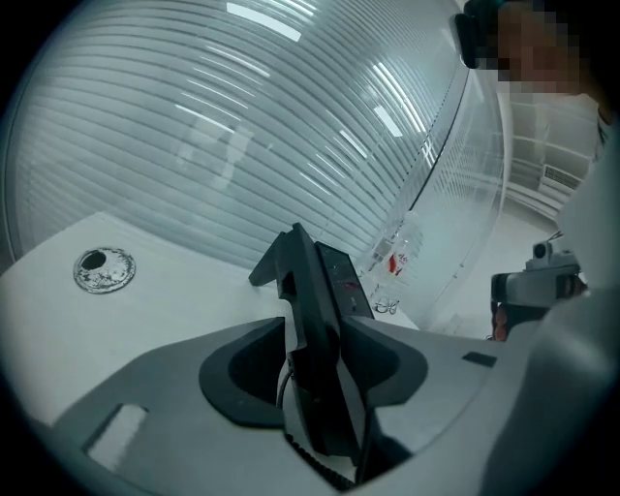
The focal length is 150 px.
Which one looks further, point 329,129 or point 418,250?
point 418,250

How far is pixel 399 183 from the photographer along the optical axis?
0.311 m

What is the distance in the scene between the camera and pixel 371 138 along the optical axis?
0.234 meters

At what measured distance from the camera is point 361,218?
31.5 centimetres

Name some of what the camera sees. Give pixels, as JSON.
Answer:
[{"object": "black handset", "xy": [307, 281]}, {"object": "round cable port", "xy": [106, 269]}]

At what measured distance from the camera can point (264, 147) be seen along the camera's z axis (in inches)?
7.26

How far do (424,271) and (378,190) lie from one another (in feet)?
1.741

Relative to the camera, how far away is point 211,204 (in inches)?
7.56

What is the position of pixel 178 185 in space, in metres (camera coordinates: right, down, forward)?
(-0.188, -0.089, 0.158)

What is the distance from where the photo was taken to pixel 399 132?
9.70 inches

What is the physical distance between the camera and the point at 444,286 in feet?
2.614

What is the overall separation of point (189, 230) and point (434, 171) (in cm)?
54.5

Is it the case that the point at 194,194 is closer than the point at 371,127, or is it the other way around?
the point at 194,194

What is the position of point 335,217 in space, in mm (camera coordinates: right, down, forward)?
(51, -60, 288)

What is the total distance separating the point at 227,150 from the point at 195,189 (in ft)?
0.237

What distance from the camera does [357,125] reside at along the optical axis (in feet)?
0.701

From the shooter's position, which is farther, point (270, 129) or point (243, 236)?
point (243, 236)

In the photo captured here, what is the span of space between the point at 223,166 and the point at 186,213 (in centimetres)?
9.1
